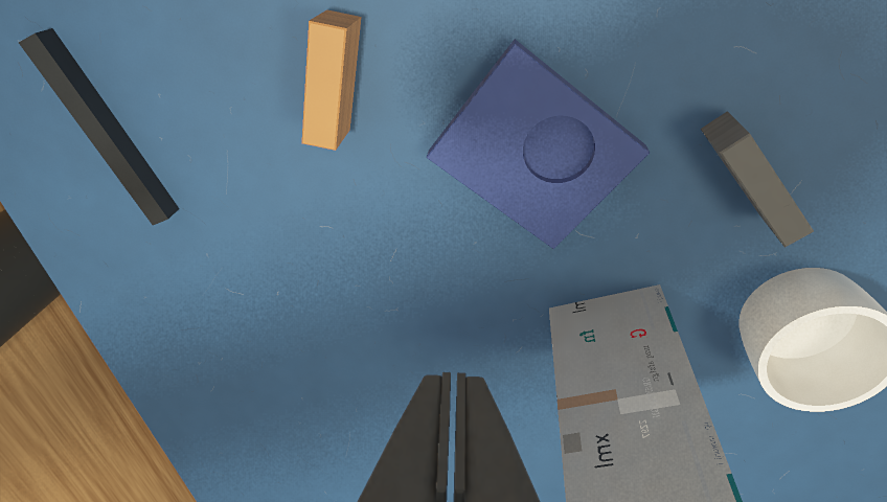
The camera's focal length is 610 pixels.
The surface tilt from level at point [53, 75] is 0 degrees.
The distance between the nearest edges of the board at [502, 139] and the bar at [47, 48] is 15.7 centimeters.
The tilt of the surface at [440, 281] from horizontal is 0 degrees.
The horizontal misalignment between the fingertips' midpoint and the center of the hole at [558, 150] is 5.0 centimeters.
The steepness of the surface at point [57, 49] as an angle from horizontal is 90 degrees.
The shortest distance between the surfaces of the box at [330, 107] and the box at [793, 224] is 17.8 centimeters.
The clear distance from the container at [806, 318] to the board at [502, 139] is 11.0 centimeters.
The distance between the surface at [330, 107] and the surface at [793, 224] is 23.0 centimeters.
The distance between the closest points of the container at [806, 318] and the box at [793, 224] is 3.8 centimeters.
